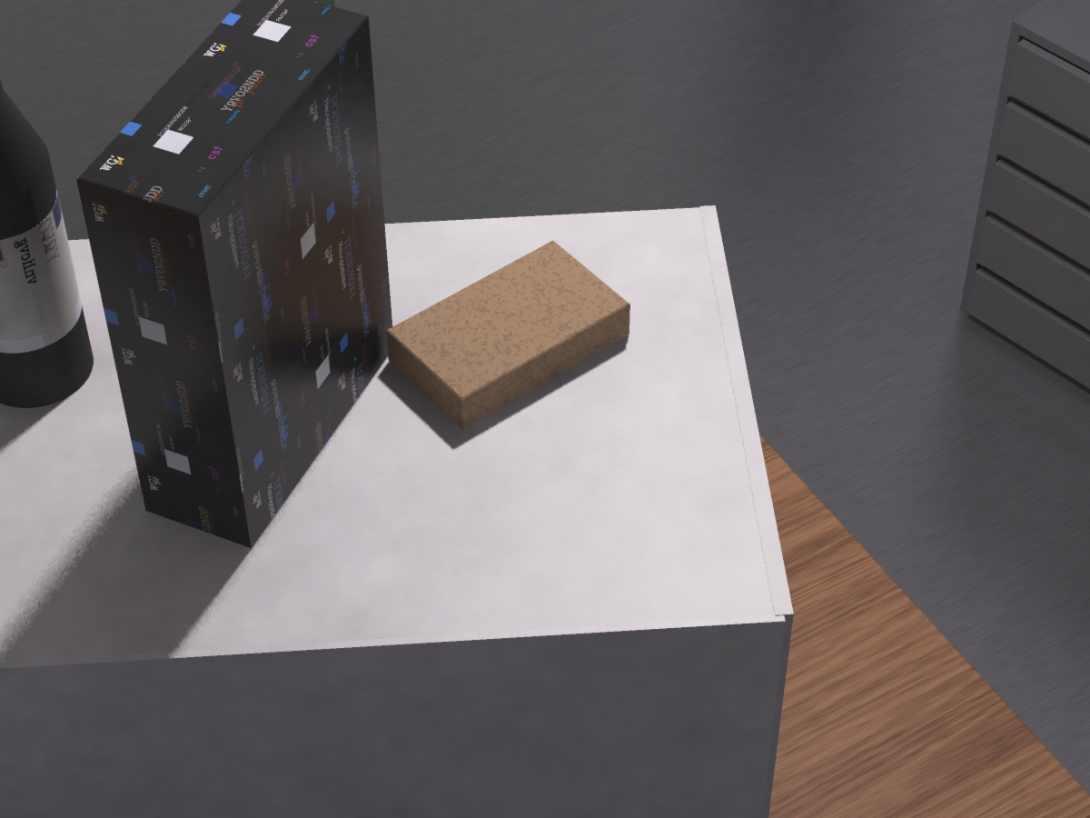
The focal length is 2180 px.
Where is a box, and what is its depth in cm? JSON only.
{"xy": [508, 334], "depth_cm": 112.6}
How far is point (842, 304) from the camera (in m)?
2.81
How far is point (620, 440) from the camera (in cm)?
110.6
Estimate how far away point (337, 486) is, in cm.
108.6
